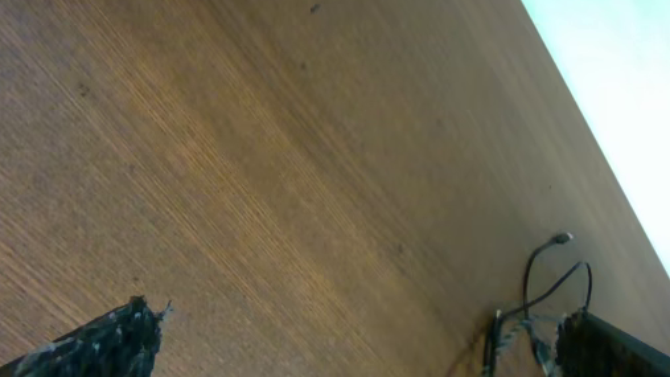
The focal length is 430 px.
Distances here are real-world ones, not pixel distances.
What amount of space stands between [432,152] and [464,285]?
0.126 meters

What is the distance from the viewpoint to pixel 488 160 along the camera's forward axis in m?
0.445

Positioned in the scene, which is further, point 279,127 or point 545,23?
point 545,23

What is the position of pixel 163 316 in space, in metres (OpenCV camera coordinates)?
(-0.094, 0.071, 0.245)

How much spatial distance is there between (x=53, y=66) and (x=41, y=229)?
0.086 meters

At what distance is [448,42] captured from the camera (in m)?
0.442

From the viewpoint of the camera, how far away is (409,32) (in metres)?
0.408

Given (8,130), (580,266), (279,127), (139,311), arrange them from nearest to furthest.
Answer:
(139,311) → (8,130) → (279,127) → (580,266)

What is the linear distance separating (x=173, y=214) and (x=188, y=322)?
0.062 m

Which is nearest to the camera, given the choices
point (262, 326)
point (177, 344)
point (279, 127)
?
point (177, 344)

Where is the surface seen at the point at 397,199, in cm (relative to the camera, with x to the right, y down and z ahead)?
(5.3, 0.9, 36.1)

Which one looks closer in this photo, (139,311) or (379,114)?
(139,311)

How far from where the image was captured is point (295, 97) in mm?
320

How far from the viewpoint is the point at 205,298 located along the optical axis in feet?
0.849

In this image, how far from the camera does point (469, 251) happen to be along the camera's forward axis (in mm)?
402

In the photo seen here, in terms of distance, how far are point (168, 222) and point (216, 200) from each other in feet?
0.102

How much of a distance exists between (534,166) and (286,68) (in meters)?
0.334

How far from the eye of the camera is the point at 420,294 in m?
0.356

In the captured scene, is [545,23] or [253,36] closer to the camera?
[253,36]

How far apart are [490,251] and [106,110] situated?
1.145ft

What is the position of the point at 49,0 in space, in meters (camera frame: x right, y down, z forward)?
(-0.154, -0.102, 0.240)

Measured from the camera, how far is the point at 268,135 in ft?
0.989

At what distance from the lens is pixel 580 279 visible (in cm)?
51.5
